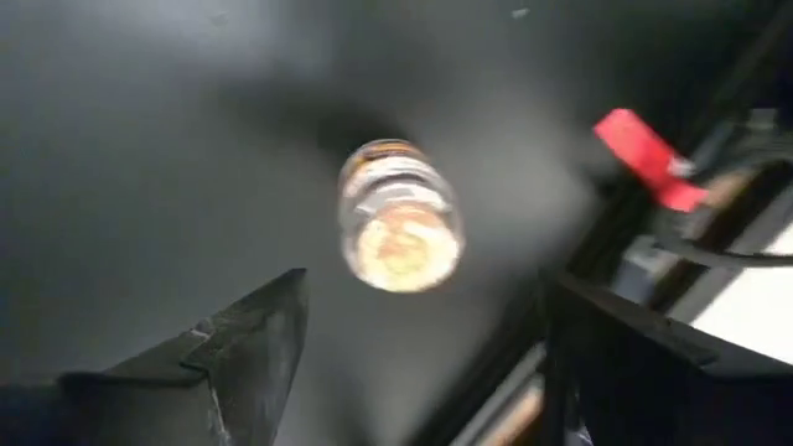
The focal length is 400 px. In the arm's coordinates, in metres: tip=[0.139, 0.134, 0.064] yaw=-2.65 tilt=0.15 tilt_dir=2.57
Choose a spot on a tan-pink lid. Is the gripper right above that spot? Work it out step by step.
Tan-pink lid: pixel (399, 217)
Where the gripper would land: (425, 256)
Error right in the image ≈ -0.008 m
Error up in the image ≈ 0.013 m
Image right, in the arm's axes = (cos(yaw), sin(yaw)) = (cos(-2.65), sin(-2.65)) = (-0.882, -0.472)
Image up, in the arm's axes = (-sin(yaw), cos(yaw)) = (0.472, -0.882)
Move = error right · image right + error up · image up = -0.008 · (-0.882, -0.472) + 0.013 · (0.472, -0.882) = (0.013, -0.008) m
New position = tip + move = (0.139, 0.134) + (0.013, -0.008) = (0.152, 0.126) m
Length of the move = √(0.013² + (-0.008)²) = 0.015 m
Lined up (within 0.02 m)? 0.015 < 0.02, so yes
